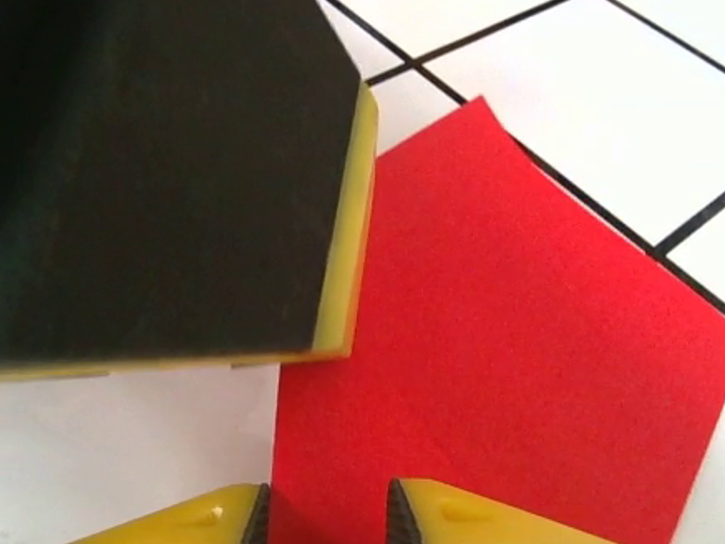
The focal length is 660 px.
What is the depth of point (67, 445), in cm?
13.4
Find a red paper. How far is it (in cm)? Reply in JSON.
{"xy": [538, 369], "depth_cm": 14.9}
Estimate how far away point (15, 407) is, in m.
0.138
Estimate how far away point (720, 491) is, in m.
0.141
